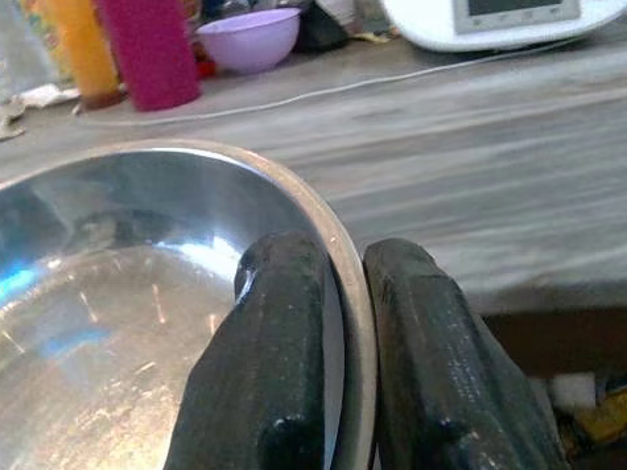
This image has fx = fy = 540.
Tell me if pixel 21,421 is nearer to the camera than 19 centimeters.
yes
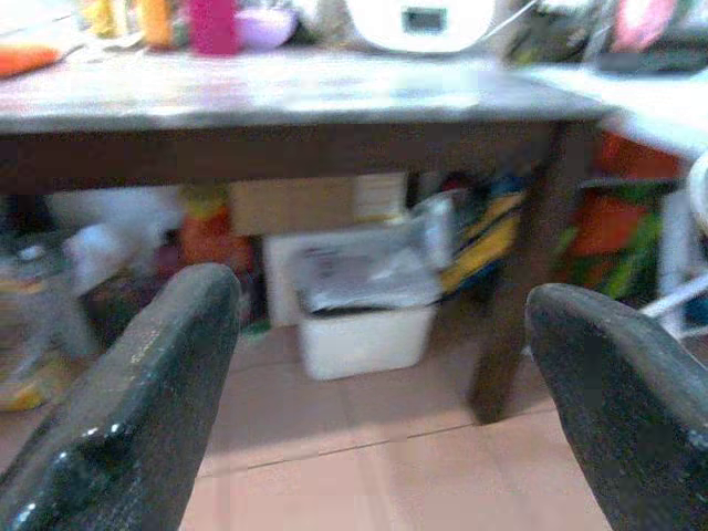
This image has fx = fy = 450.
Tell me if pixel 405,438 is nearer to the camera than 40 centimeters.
no
